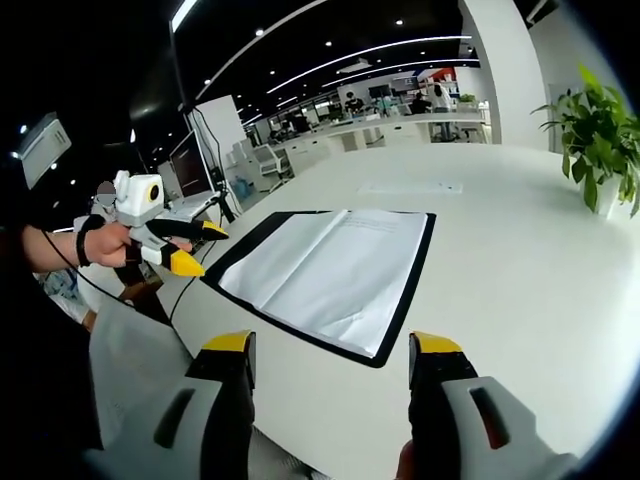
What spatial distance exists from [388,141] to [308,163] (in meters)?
1.180

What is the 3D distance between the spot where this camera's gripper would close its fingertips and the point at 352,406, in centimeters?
11.0

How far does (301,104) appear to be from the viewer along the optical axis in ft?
15.526

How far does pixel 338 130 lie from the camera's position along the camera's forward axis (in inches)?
104.91

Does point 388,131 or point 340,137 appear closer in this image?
point 388,131

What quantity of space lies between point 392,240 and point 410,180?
0.988ft

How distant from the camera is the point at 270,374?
219 mm

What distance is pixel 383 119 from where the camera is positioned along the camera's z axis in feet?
8.703

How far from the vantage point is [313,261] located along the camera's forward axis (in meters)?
0.367

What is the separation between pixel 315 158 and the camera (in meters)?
2.723

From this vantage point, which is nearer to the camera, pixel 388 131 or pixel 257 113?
pixel 388 131

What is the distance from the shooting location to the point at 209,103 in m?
3.325

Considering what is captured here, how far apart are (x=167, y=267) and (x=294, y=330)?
188 mm

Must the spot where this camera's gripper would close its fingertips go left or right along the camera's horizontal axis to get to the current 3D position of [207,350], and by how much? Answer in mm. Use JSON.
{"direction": "left", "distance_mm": 59}

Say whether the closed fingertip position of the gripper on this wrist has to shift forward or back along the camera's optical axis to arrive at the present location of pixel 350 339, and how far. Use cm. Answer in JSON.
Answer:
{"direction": "forward", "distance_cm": 9.3}

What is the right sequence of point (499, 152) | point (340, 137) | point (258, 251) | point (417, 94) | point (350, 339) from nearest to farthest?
1. point (350, 339)
2. point (258, 251)
3. point (499, 152)
4. point (340, 137)
5. point (417, 94)

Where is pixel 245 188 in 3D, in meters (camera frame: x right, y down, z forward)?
(-1.665, -1.126, 3.909)

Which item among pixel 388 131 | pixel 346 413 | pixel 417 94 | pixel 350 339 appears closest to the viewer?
pixel 346 413

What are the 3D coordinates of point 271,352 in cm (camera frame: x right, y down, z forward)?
(-7.5, 14.3, 24.7)

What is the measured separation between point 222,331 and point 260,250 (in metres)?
0.225

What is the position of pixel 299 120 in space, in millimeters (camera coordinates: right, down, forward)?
(-712, -3059, 4531)

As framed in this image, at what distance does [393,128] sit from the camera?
205.9 centimetres

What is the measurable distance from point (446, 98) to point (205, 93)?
199.56 inches

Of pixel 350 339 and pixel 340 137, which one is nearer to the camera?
pixel 350 339

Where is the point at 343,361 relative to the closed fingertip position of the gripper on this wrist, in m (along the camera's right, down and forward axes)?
(0.013, 0.071, 0.087)

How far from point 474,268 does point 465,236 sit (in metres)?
0.080

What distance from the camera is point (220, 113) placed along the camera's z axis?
356.6cm
